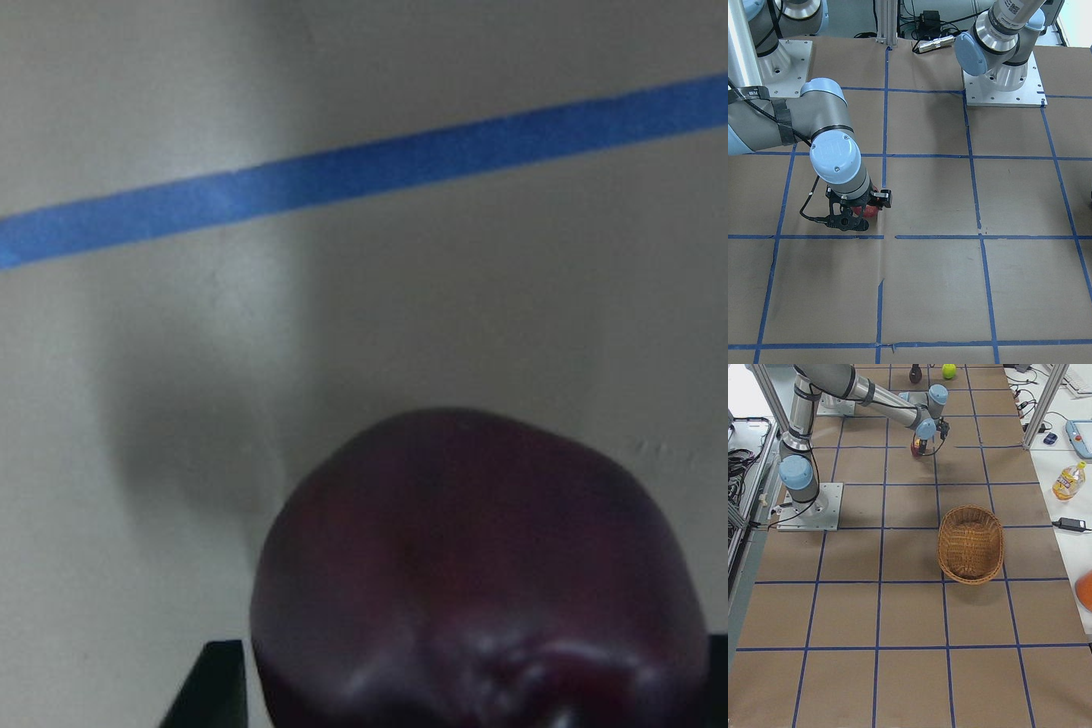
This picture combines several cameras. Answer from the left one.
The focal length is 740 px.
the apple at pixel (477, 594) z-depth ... 11.9 cm
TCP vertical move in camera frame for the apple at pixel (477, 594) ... up
